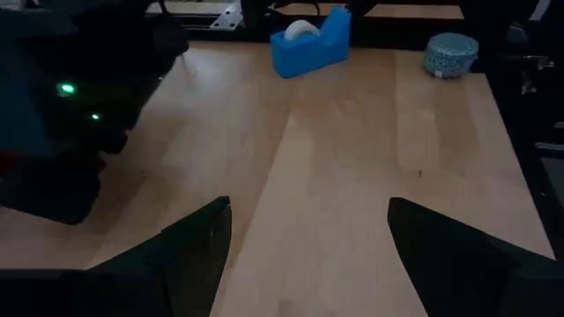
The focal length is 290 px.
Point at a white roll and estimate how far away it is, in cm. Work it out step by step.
Position in the image: (300, 27)
Opposite edges: (284, 31), (315, 26)
Size in the image = √((315 − 284)² + (31 − 26)²) = 31 px
True size ≈ 4.5 cm
Depth = focal length × true size ÷ size in the image = 290 × 4.5 ÷ 31 = 42.1 cm
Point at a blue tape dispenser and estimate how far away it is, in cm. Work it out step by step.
Position in the image: (308, 47)
Opposite edges: (273, 55), (349, 30)
Size in the image = √((349 − 273)² + (55 − 30)²) = 80 px
True size ≈ 11.7 cm
Depth = focal length × true size ÷ size in the image = 290 × 11.7 ÷ 80 = 42.4 cm
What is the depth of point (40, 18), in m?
0.162
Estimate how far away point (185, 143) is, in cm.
34.6
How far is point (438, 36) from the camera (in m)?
0.393
